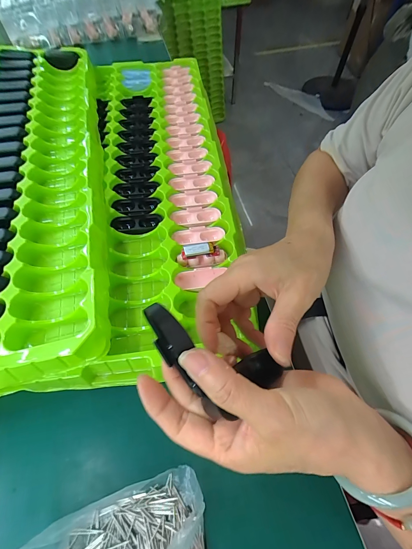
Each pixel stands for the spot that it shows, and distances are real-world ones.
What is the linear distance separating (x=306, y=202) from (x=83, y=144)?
30.5cm

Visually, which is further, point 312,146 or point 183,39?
point 312,146

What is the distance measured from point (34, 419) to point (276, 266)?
0.847 feet

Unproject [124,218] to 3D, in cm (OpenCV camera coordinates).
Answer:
(-10.6, -7.3, 35.5)

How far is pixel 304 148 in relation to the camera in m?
1.674

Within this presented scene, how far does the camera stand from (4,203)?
0.319 m

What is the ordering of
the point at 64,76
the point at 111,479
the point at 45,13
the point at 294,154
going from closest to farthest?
the point at 111,479 < the point at 64,76 < the point at 45,13 < the point at 294,154

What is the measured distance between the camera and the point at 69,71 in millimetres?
496

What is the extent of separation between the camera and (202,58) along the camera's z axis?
144.9cm

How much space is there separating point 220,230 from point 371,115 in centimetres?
19.1

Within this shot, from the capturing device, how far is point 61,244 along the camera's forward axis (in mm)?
310

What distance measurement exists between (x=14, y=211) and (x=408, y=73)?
16.11 inches

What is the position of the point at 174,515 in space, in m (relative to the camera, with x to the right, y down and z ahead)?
(-0.024, 0.188, 0.213)

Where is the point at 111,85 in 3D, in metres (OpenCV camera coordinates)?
(-0.172, -0.343, 0.494)

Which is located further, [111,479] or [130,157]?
[130,157]

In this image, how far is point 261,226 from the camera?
135.6 cm

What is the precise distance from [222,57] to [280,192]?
0.777 metres

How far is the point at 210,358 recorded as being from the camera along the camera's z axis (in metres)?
0.150

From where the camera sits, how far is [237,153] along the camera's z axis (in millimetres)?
1516

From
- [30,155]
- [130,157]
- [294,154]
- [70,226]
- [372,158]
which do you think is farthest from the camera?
[294,154]

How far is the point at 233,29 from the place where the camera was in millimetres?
1586

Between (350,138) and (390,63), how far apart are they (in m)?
1.353

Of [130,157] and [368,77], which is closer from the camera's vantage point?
[130,157]
